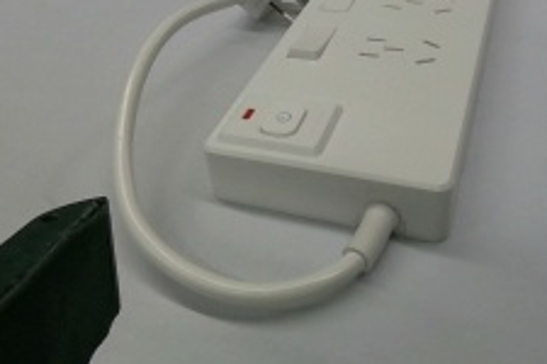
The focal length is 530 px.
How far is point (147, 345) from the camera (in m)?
0.156
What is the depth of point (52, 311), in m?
0.073
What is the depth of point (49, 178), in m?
0.216
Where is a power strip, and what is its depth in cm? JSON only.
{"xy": [339, 137], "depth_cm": 18.0}
